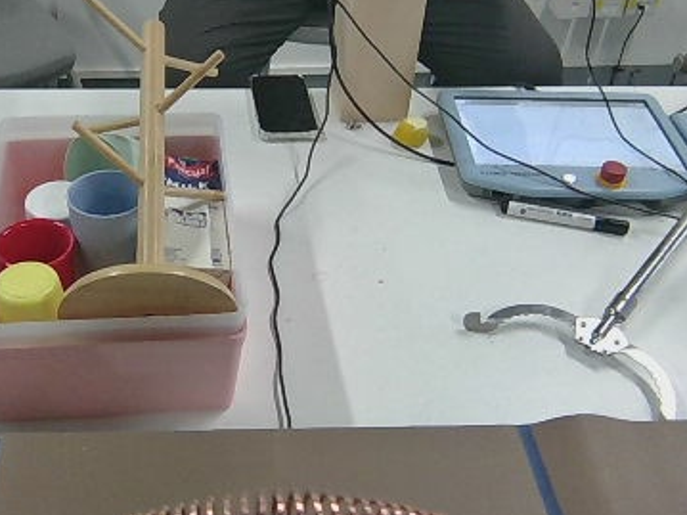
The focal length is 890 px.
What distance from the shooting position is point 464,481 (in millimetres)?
658

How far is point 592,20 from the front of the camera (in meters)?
2.517

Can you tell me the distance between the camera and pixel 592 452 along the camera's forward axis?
692 millimetres

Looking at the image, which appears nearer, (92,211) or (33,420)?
(33,420)

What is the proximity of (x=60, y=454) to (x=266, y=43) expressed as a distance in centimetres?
89.3

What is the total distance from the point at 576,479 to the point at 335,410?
23.7 centimetres

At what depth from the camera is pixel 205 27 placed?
4.318ft

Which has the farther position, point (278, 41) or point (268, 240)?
point (278, 41)

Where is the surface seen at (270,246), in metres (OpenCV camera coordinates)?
(-0.082, -0.013, 0.999)

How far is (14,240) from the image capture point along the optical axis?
31.98 inches

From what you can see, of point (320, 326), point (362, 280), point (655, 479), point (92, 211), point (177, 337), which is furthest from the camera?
point (362, 280)

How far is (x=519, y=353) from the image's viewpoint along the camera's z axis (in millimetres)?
912

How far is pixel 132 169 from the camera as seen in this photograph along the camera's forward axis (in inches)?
31.64

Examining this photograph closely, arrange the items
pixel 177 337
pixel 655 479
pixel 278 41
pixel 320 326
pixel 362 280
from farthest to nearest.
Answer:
pixel 278 41 > pixel 362 280 > pixel 320 326 > pixel 177 337 > pixel 655 479

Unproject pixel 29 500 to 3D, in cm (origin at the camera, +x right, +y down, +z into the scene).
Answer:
(-21.6, 16.8, 60.0)

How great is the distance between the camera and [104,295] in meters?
0.703

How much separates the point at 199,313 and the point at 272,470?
15.5 centimetres

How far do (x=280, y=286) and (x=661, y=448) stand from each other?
0.408 m

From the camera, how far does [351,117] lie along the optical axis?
1199 mm

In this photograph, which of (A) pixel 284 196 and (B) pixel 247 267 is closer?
(B) pixel 247 267

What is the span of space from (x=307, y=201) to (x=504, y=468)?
47.9cm

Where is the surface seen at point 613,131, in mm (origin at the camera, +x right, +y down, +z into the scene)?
(343, -163, 1185)

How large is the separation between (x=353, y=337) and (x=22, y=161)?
0.398 meters
